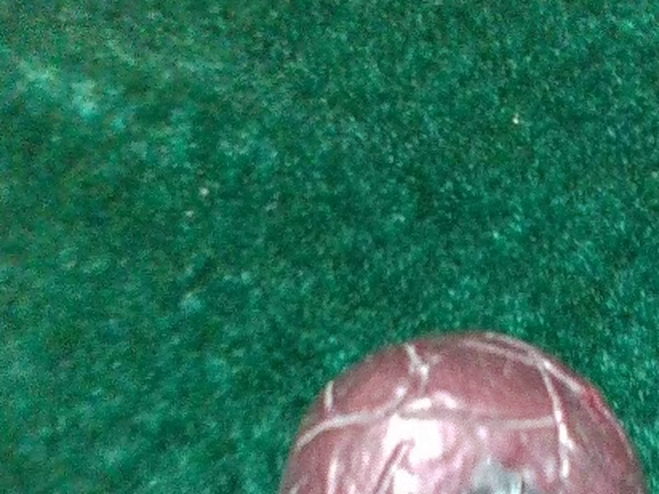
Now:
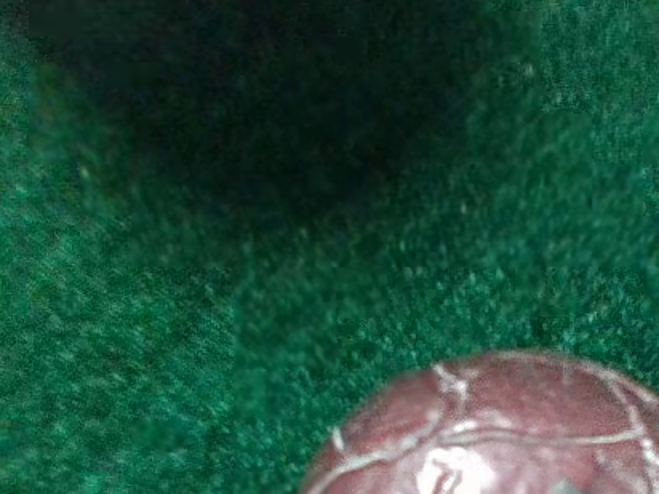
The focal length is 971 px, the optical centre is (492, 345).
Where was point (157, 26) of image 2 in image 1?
out of view
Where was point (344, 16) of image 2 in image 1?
out of view
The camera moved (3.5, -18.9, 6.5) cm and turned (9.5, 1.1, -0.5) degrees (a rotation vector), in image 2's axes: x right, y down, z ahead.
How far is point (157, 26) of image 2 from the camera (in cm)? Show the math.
In image 1: out of view, so can't triangulate
Depth by eye ≈ 15.8 cm
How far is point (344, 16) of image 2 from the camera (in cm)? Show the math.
In image 1: out of view, so can't triangulate
Depth by eye ≈ 16.1 cm
